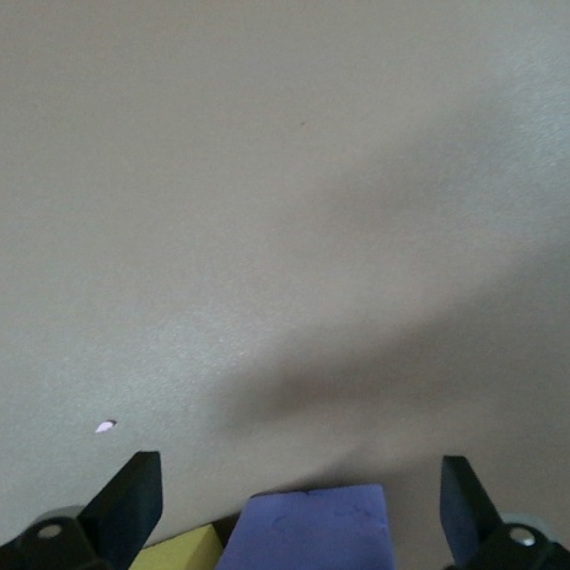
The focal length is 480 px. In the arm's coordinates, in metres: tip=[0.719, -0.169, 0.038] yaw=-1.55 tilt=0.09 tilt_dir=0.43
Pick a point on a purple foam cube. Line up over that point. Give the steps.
Purple foam cube: pixel (304, 539)
Where the gripper would land: (311, 443)
Gap right in the image ≈ 0.001 m
Gap up in the image ≈ -0.023 m
Image right, in the arm's axes = (cos(yaw), sin(yaw)) = (cos(-1.55), sin(-1.55)) = (0.021, -1.000)
Image up, in the arm's axes = (-sin(yaw), cos(yaw)) = (1.000, 0.021)
Move = gap right · image right + gap up · image up = 0.001 · (0.021, -1.000) + (-0.023) · (1.000, 0.021) = (-0.023, -0.001) m
Target = tip + move = (0.719, -0.169) + (-0.023, -0.001) = (0.696, -0.170) m
Length of the move = √((-0.023)² + (-0.001)²) = 0.023 m
Lined up to begin with (within 0.02 m)? 0.023 ≥ 0.02, so no
